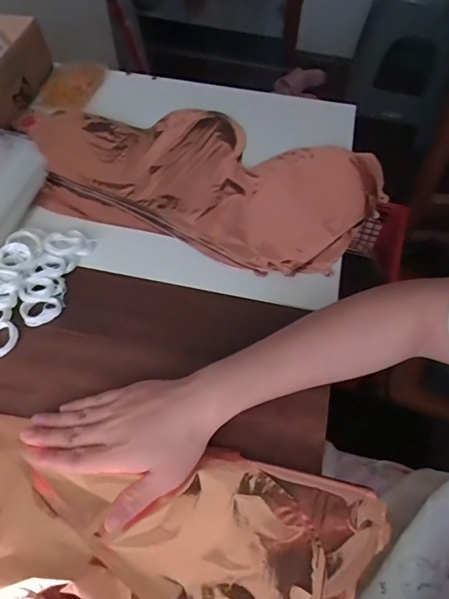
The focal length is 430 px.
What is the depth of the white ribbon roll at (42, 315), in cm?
41.5
